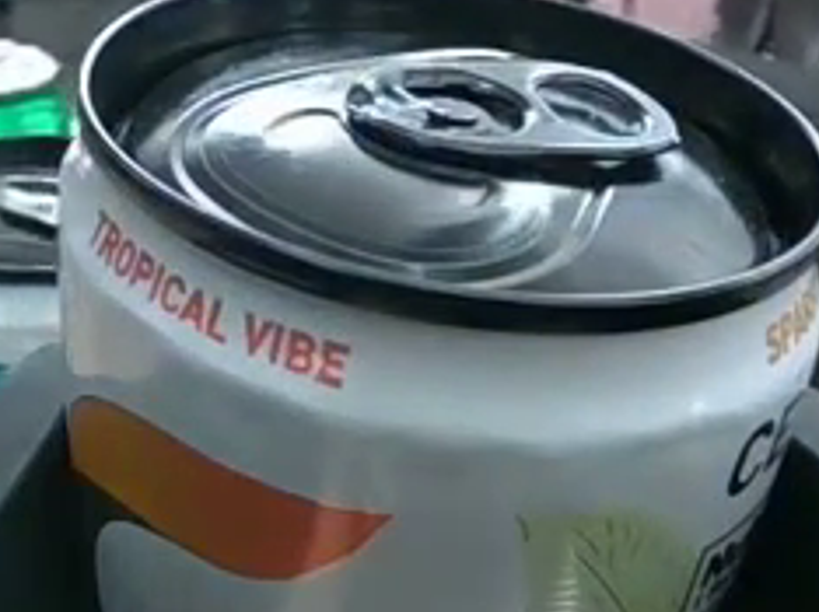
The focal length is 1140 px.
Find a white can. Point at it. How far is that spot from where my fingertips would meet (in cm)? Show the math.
Where the fingertips would meet: at (423, 402), depth ~ 10.9 cm
White can: at (425, 431), depth ~ 6.5 cm
Forward = object depth - fingertip depth = 6.5 - 10.9 = -4.4 cm
Right of the fingertips ~ -0.4 cm
Down from the fingertips ~ -0.6 cm
Total distance = sqrt(forward**2 + right**2 + down**2) = sqrt((-4.4)**2 + (-0.4)**2 + (-0.6)**2) = 4.5 cm
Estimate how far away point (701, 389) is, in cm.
6.8
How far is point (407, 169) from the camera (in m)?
0.077
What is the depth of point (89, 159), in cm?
7.8
